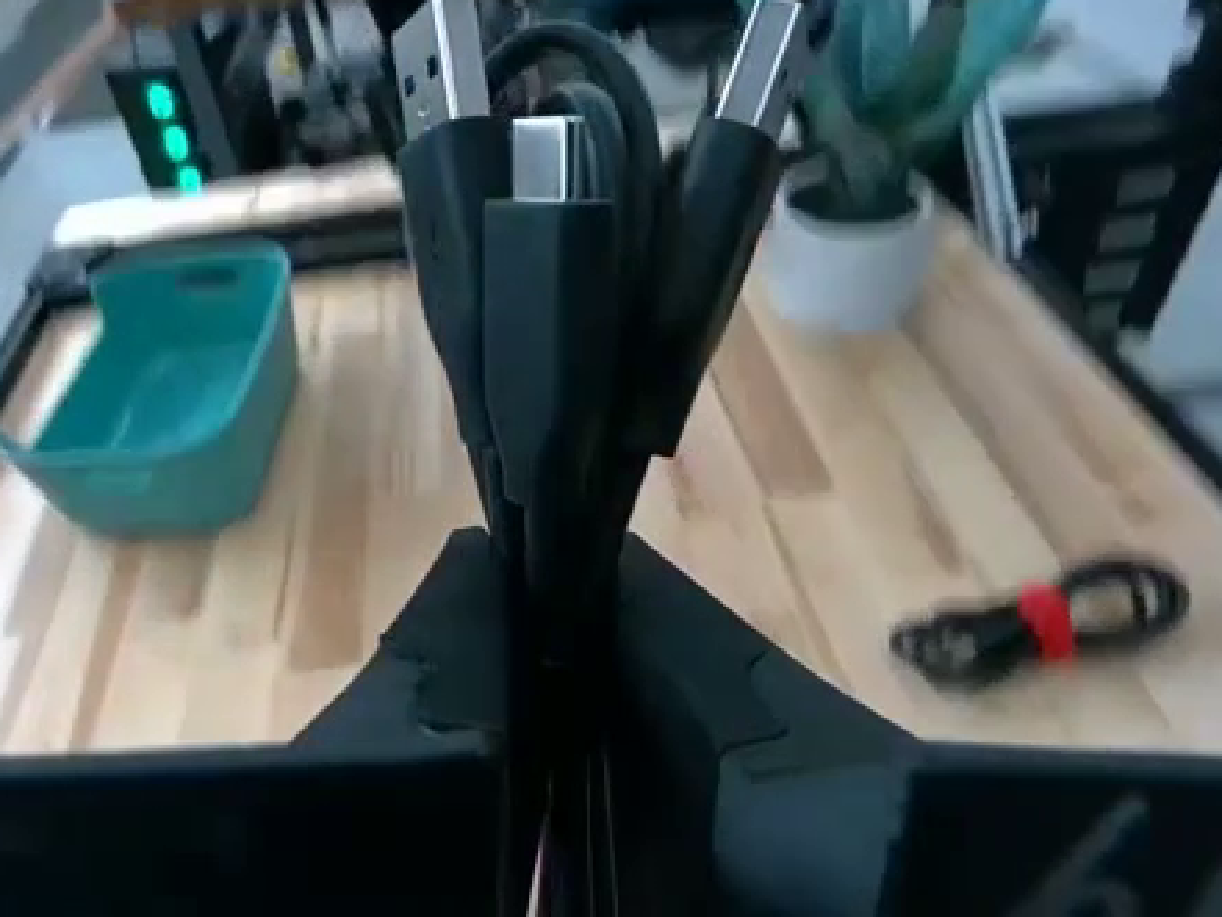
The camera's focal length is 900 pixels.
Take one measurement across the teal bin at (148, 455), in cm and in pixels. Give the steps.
Physical size ≈ 22.1 cm
Edges: (84, 525), (273, 245)
Size in the image = √((273 - 84)² + (525 - 245)²) = 338 px
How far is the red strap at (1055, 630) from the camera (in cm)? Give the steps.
Physical size ≈ 3.5 cm
Edges: (1032, 584), (1069, 658)
Size in the image = √((1069 - 1032)² + (658 - 584)²) = 83 px
Distance from the camera = focal length · physical size / size in the image = 900 · 3.5 / 83 = 38.0 cm
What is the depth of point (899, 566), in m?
0.449
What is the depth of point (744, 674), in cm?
7.1
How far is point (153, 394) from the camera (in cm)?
63.1
